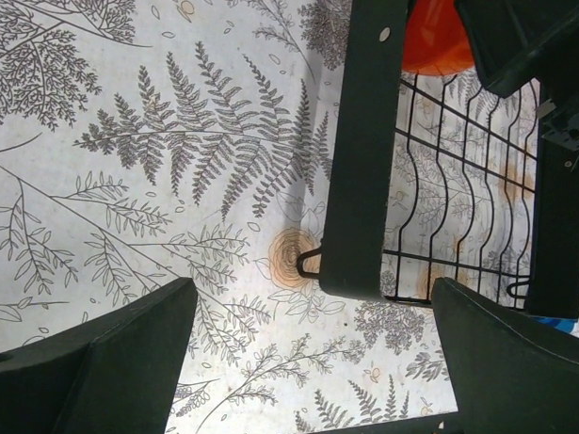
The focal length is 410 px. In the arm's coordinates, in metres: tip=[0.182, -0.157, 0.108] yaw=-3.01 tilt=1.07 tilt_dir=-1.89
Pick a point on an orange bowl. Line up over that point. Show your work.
Orange bowl: at (438, 52)
Where the gripper would land: (207, 267)
Gap right in the picture ≈ 0.122 m
Gap up in the picture ≈ 0.134 m
Picture right, in the arm's axes = (cos(yaw), sin(yaw)) = (cos(-3.01), sin(-3.01)) = (-0.991, -0.131)
Picture up, in the arm's axes = (-sin(yaw), cos(yaw)) = (0.131, -0.991)
Move = gap right × picture right + gap up × picture up = 0.122 × (-0.991, -0.131) + 0.134 × (0.131, -0.991) = (-0.103, -0.149) m
Goal = tip + move = (0.182, -0.157) + (-0.103, -0.149) = (0.079, -0.306) m
Distance to move = √((-0.103)² + (-0.149)²) = 0.181 m
Already lined up (within 0.02 m)? 0.181 ≥ 0.02, so no
